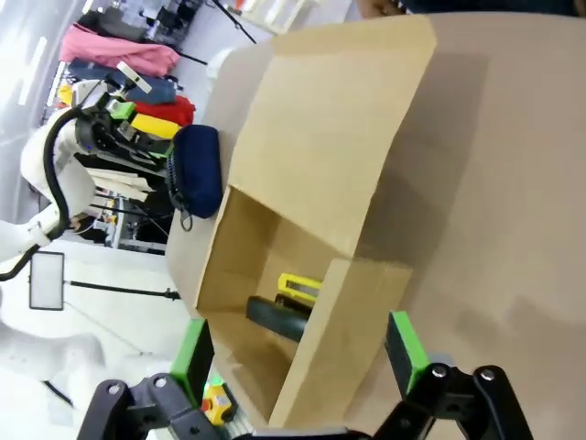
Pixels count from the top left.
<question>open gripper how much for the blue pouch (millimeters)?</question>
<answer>108 millimeters</answer>
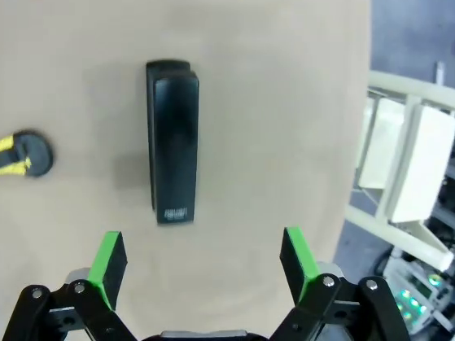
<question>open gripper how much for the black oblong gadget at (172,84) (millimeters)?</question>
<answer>31 millimeters</answer>
